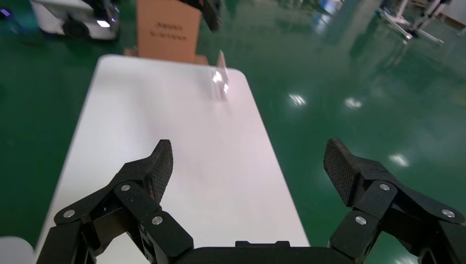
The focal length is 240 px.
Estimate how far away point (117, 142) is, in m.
0.666
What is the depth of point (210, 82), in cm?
92.6
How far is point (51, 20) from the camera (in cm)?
159.1
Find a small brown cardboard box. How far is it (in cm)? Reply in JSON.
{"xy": [168, 18], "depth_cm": 143.5}
